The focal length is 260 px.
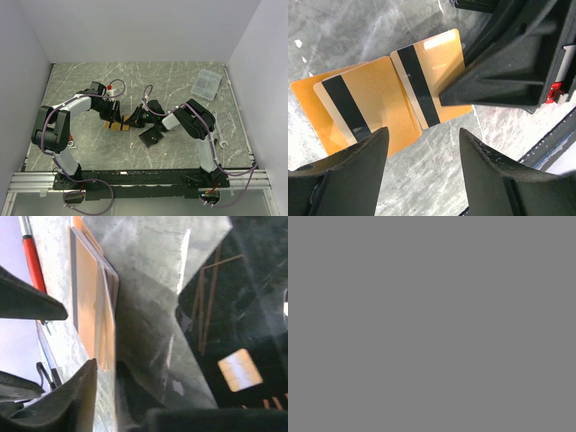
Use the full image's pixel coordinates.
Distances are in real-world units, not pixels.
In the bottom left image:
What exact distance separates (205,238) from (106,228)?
0.250 ft

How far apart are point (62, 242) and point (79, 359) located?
0.413 feet

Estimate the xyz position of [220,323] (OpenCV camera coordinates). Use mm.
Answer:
(19, 0, 68)

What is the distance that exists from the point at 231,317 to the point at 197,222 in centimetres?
3.3

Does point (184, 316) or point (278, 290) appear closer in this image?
point (278, 290)

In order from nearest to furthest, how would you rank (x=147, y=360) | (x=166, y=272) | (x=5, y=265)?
(x=166, y=272), (x=147, y=360), (x=5, y=265)

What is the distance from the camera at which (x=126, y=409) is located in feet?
0.253

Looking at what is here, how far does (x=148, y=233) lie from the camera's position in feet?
0.346

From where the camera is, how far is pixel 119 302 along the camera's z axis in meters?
0.147

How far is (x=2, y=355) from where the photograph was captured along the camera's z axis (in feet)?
2.125

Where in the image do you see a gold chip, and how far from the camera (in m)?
(240, 370), 0.065 m

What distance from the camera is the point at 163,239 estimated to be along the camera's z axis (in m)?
0.097

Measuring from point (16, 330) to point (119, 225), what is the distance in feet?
1.993

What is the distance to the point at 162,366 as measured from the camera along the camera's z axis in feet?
0.391

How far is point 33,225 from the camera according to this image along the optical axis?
357 mm

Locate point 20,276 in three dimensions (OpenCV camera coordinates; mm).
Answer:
(-283, -110, 573)

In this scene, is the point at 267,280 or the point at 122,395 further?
the point at 122,395

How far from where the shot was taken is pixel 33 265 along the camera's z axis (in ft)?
1.247
